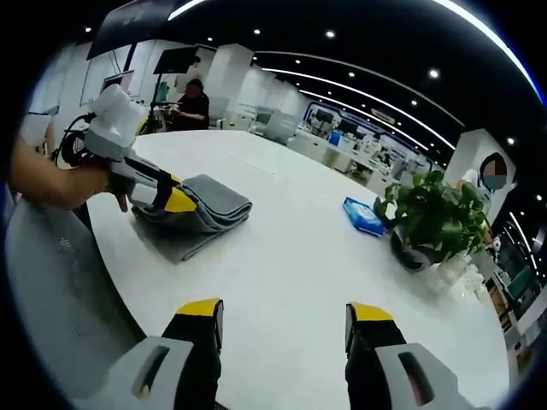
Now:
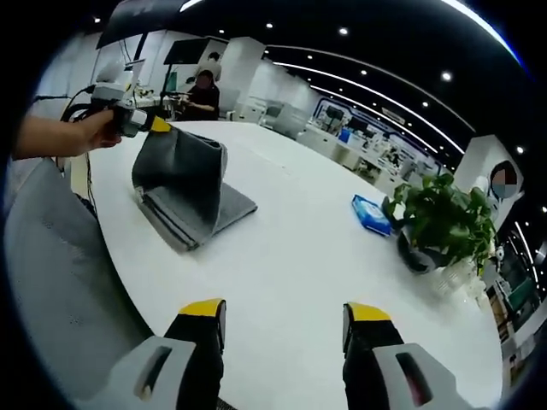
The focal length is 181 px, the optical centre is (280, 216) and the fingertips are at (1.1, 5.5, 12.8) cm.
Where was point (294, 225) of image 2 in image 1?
[287, 230]
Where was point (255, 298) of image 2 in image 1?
[252, 301]
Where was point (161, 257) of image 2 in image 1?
[156, 265]
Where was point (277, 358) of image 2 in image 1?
[275, 360]
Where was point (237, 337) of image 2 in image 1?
[235, 341]
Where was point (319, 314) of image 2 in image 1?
[316, 316]
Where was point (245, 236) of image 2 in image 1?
[239, 242]
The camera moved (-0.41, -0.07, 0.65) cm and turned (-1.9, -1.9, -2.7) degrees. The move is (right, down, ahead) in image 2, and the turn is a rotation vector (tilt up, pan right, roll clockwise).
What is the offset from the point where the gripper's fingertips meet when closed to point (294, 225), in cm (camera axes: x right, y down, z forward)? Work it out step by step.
In image 1: (287, 230)
Lens distortion: small
Corrected for the turn = (287, 230) rotated by (1.9, 1.9, 2.7) degrees = (292, 224)
Disparity in x = 292 - 294 = -2 px, too small to triangulate
Depth by eye ~ 39.2 cm
Right of the camera = (x - centre x) * depth / focal length = (294 - 280) * 39.2 / 181 = 3.0 cm
Down from the camera = (y - centre y) * depth / focal length = (225 - 216) * 39.2 / 181 = 1.9 cm
From the fingertips = (right, down, depth) - fingertips = (3.0, 1.9, 39.2) - (1.1, 5.5, 12.8) = (1.9, -3.6, 26.4) cm
Between the fingers? no
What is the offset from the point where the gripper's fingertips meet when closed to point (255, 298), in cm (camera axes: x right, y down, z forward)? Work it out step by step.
In image 1: (252, 301)
Lens distortion: small
Corrected for the turn = (252, 301) rotated by (1.9, 1.9, 2.7) degrees = (255, 292)
Disparity in y = 292 - 298 = -6 px, too small to triangulate
Depth by eye ~ 22.7 cm
Right of the camera ~ -3.3 cm
Down from the camera ~ 11.2 cm
From the fingertips = (right, down, depth) - fingertips = (-3.3, 11.2, 22.7) - (1.1, 5.5, 12.8) = (-4.4, 5.7, 9.9) cm
Between the fingers? no
